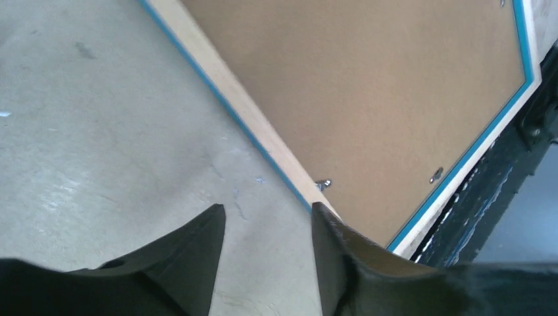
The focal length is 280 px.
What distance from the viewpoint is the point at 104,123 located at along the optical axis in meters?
0.166

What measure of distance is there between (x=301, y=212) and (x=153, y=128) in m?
0.136

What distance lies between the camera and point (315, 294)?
278 mm

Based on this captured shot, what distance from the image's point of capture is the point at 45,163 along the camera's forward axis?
0.157 m

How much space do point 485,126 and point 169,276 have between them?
1.305 ft

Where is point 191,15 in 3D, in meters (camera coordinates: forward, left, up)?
(0.171, 0.056, 0.089)

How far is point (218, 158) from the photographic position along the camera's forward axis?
202mm

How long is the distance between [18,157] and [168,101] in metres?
0.084

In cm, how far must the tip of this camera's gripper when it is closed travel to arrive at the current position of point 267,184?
7.8

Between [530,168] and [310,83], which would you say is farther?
[530,168]

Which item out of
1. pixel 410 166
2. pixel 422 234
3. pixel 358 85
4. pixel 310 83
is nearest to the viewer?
pixel 310 83

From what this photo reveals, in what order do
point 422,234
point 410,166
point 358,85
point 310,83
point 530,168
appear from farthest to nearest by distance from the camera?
1. point 530,168
2. point 422,234
3. point 410,166
4. point 358,85
5. point 310,83

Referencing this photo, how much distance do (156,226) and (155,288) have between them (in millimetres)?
145

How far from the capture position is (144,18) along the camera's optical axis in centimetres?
16.3

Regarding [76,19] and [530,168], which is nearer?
[76,19]

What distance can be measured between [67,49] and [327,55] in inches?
6.66

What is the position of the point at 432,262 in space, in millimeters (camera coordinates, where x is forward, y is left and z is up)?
(354, -188, -128)

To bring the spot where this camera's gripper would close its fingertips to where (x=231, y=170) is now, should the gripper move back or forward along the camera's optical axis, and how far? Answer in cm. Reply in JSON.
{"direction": "forward", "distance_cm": 6.1}

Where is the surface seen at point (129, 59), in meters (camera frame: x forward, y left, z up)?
(0.164, 0.090, 0.059)

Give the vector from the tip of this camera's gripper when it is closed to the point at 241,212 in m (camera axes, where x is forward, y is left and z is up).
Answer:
(0.072, 0.025, -0.015)

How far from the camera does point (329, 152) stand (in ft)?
0.791

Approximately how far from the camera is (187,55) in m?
0.177

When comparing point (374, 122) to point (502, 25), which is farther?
point (502, 25)

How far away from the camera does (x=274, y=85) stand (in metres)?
0.204

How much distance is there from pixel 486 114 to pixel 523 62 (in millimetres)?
86

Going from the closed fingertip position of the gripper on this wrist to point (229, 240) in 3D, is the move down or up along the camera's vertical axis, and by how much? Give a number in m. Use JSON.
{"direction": "down", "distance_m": 0.038}

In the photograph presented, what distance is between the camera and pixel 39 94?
150 mm
